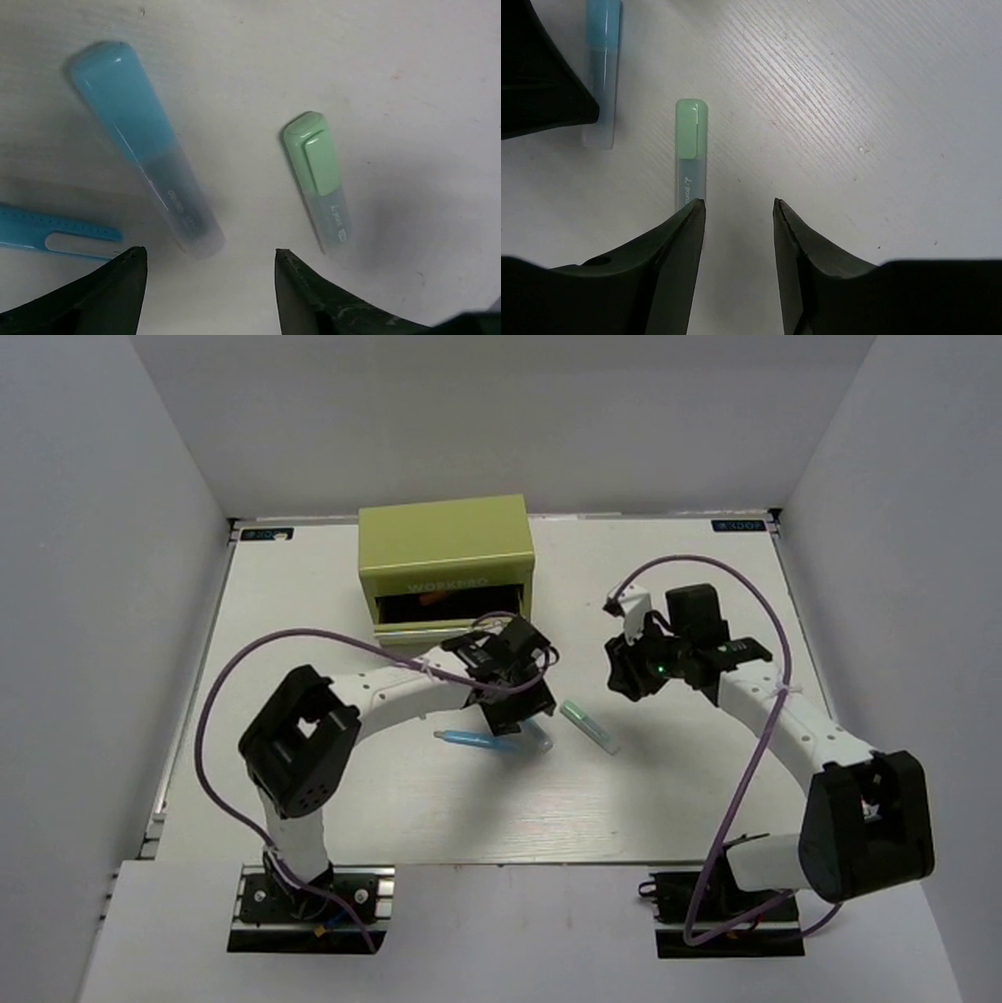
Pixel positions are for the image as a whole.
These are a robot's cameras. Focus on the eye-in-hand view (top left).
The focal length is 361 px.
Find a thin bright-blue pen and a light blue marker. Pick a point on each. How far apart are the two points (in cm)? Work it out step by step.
Thin bright-blue pen: at (23, 232), depth ~ 15.1 cm
Light blue marker: at (142, 143), depth ~ 14.4 cm
Gap in the image plane ~ 6.3 cm
Depth gap = 15.1 - 14.4 = 0.7 cm
Distance = sqrt(gap in the image plane**2 + depth gap**2) = sqrt(6.3**2 + 0.7**2) = 6.3 cm
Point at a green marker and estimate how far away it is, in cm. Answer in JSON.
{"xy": [320, 180], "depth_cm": 19.5}
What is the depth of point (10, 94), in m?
0.13
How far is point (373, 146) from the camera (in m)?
0.22
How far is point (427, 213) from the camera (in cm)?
28.8
